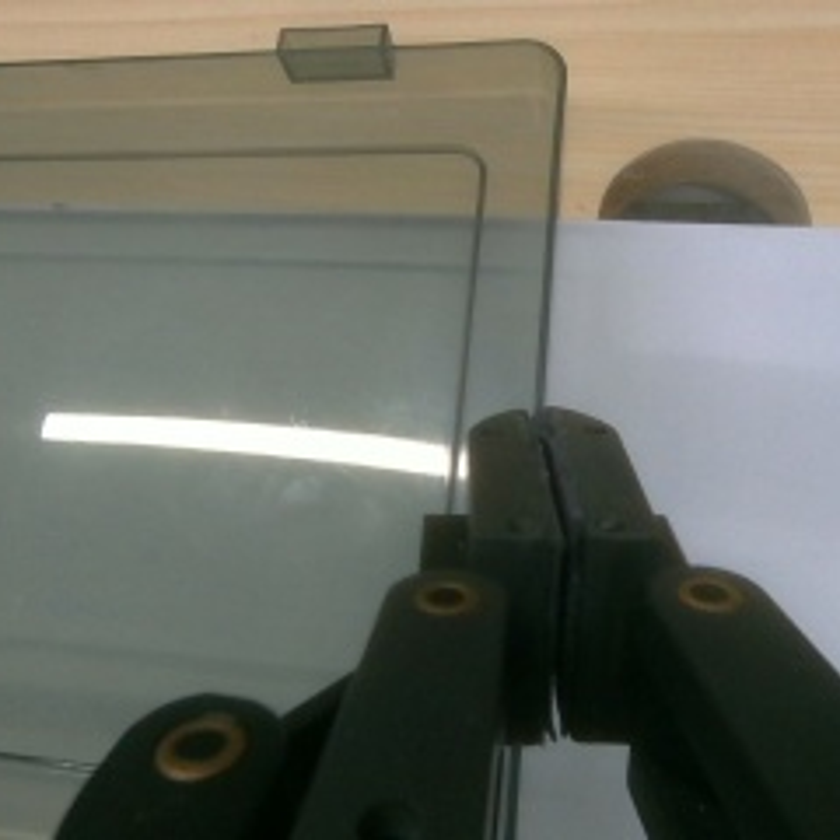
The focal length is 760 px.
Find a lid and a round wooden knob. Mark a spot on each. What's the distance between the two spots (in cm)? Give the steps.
Lid: pixel (131, 404), depth ≈ 16.7 cm
Round wooden knob: pixel (698, 180), depth ≈ 18.8 cm
Offset across the image ≈ 14.3 cm
Depth offset = 18.8 - 16.7 = 2.1 cm
Straight-line distance = sqrt(offset across the image^2 + depth offset^2) = sqrt(14.3^2 + 2.1^2) = 14.5 cm
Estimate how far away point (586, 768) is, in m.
0.13
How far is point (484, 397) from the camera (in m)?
0.15
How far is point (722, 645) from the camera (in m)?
0.06
